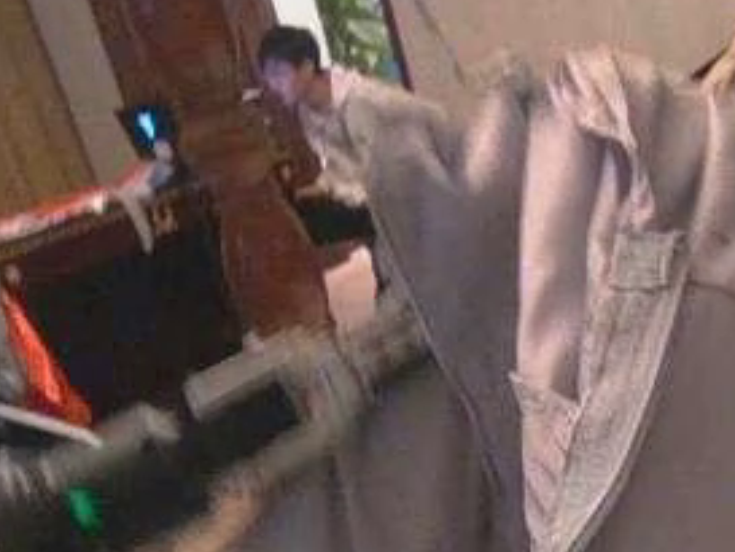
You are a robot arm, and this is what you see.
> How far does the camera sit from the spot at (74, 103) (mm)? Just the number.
5312
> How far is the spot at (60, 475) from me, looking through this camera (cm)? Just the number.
38.7
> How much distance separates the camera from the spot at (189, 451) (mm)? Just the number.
377
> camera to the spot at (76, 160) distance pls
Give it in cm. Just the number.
540.5
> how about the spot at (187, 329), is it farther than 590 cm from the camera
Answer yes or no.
No
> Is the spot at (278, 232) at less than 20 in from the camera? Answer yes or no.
No
